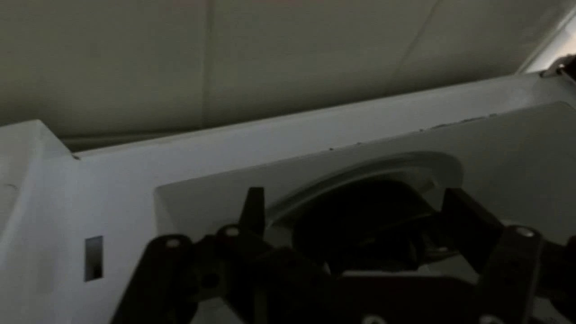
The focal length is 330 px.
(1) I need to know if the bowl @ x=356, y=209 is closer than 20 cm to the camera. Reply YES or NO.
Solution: NO
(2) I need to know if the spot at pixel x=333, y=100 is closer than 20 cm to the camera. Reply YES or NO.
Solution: NO
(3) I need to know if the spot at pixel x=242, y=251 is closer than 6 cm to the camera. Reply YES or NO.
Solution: NO
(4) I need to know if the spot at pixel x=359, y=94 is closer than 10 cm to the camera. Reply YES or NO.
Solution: NO
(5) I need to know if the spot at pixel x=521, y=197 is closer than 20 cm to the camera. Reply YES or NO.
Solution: NO
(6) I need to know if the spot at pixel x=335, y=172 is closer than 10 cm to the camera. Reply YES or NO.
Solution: NO
